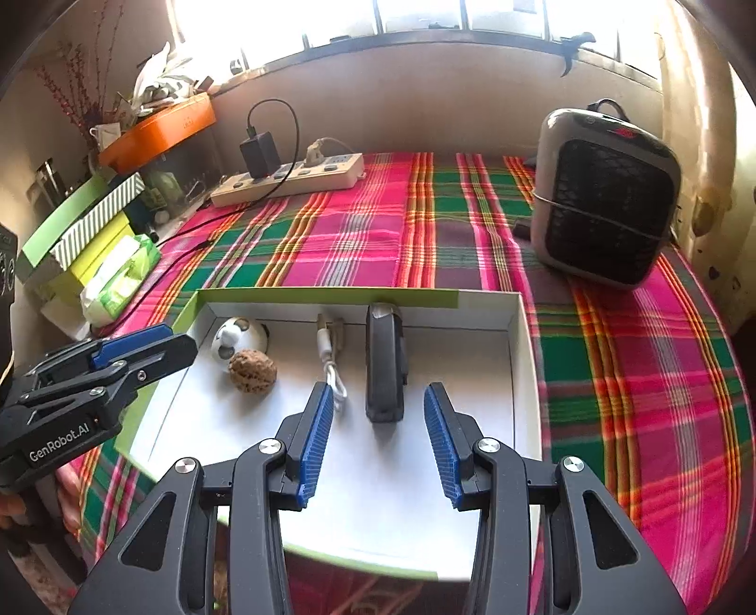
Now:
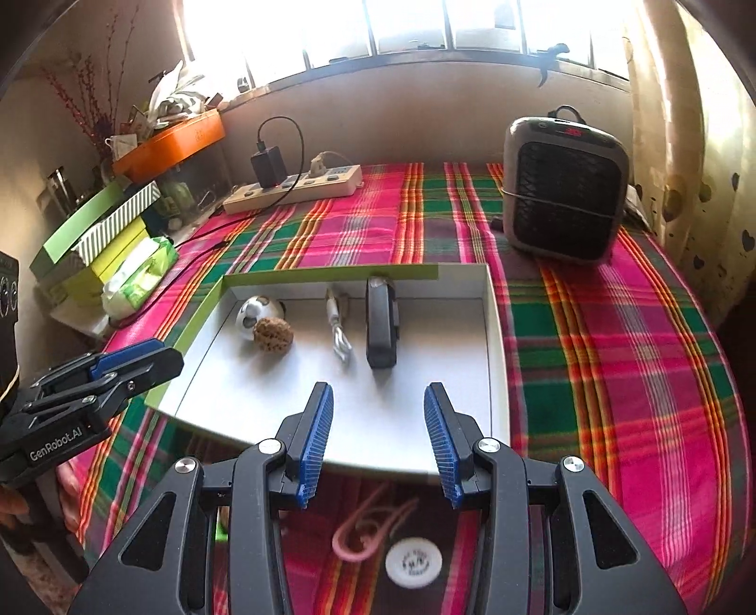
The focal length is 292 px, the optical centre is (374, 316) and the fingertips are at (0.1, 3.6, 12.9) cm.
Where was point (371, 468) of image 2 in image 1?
[365, 560]
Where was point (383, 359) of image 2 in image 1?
[387, 417]
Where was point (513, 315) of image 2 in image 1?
[543, 353]
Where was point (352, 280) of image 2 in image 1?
[350, 304]
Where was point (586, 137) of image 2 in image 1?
[638, 140]
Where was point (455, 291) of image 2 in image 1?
[476, 321]
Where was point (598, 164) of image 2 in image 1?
[648, 174]
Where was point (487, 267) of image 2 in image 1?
[518, 296]
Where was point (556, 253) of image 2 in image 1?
[592, 274]
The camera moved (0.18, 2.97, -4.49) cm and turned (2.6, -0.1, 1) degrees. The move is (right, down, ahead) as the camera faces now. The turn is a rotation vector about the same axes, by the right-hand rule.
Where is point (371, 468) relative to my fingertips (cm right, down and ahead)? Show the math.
Match in image 1: (365, 560)
Lens distortion: too large to triangulate
Depth ≈ 11.9 cm
Right of the camera ≈ -0.2 cm
Down from the camera ≈ 6.8 cm
Offset = (right, down, depth) - fingertips = (-0.2, 6.8, 11.9) - (0.1, 3.6, 12.9) = (-0.3, 3.2, -1.0) cm
Would closing now pinch that exact spot? no
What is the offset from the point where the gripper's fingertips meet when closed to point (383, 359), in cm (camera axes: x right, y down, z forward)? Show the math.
Match in image 1: (387, 417)
Lens distortion: small
Corrected for the turn = (387, 417) rotated by (-2.6, 0.1, -1) degrees = (390, 432)
Disparity in y = 432 - 359 = 73 px
Pixels from centre = 432 - 316 = 116 px
Depth = (focal length * move down - pixels from centre * move ahead) / disparity = (292 * 2.97 - 116 * (-4.49)) / 73 = (867.24 - (-520.84)) / 73 = 1388.08 / 73 = 19.0 cm
Right of the camera = (x - centre x) * depth / focal length = (383 - 374) * 19.0 / 292 = 0.6 cm
Down from the camera = (y - centre y) * depth / focal length = (359 - 316) * 19.0 / 292 = 2.8 cm
Offset = (right, down, depth) - fingertips = (0.6, 2.8, 19.0) - (0.1, 3.6, 12.9) = (0.5, -0.8, 6.1) cm
Would closing now pinch that exact spot? no
